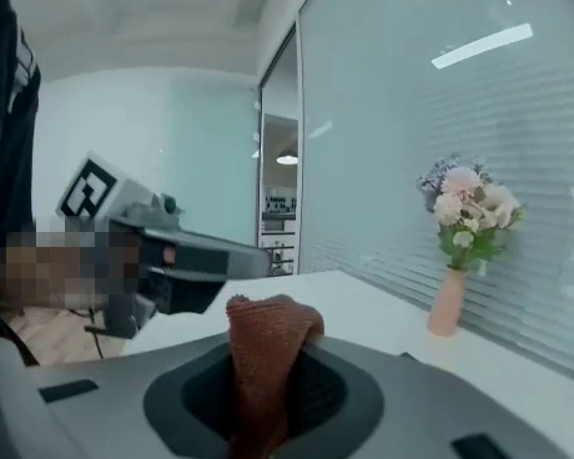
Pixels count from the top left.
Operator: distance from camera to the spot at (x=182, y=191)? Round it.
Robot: Approximately 159 centimeters.
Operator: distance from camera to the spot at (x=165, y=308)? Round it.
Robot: Approximately 17 centimeters.
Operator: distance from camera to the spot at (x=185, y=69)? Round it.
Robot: Approximately 148 centimeters.
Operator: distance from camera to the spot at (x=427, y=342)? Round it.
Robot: Approximately 28 centimeters.
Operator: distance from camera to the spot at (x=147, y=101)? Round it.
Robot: Approximately 137 centimeters.
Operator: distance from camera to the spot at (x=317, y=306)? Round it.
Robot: Approximately 43 centimeters.
